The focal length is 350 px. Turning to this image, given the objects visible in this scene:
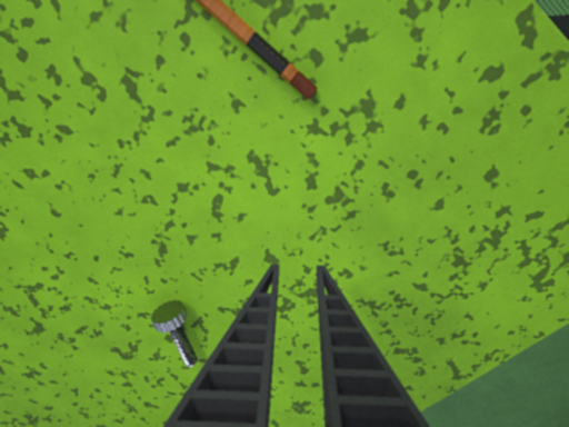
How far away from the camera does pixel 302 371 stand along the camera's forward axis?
29.2 cm

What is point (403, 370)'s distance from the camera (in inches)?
11.24

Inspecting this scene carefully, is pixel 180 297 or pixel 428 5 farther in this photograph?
pixel 180 297

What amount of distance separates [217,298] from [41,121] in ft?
0.516

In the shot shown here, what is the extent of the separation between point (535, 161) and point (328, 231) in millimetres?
125

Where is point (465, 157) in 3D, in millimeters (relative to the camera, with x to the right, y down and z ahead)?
(103, -32, 200)

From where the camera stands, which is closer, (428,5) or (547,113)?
(428,5)

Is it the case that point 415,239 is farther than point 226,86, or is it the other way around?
point 415,239

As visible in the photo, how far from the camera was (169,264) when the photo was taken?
0.806 ft

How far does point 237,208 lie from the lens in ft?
0.731

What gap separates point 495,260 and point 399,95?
0.131 metres

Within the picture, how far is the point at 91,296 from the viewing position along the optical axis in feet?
0.864

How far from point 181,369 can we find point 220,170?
18.7 cm

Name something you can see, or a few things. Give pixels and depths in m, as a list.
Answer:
- bolt [171, 321]: 0.241 m

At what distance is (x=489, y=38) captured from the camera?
172mm

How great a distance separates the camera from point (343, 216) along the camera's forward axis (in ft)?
0.728

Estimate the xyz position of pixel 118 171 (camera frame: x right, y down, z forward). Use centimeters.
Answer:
(-10.2, -2.6, 21.5)

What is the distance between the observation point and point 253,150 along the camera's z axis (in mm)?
204
